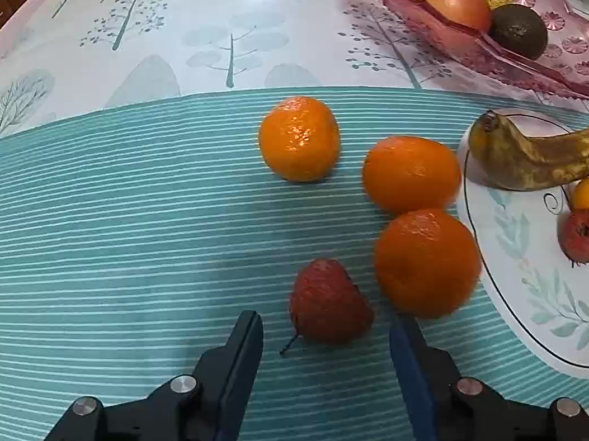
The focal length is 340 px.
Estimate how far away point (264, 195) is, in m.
0.170
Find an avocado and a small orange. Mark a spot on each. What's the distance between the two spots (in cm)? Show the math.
Avocado: at (517, 27), depth ~ 21.4 cm
Small orange: at (427, 261), depth ~ 12.3 cm
Offset in the image plane ~ 22.0 cm
Depth offset = 21.4 - 12.3 = 9.1 cm
Total distance = sqrt(offset in the image plane**2 + depth offset**2) = sqrt(22.0**2 + 9.1**2) = 23.8 cm
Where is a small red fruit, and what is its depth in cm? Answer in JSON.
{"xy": [585, 229], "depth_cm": 15.8}
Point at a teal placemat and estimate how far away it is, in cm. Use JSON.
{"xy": [88, 251], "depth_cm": 14.6}
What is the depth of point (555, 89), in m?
0.163
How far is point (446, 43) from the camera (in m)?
0.180
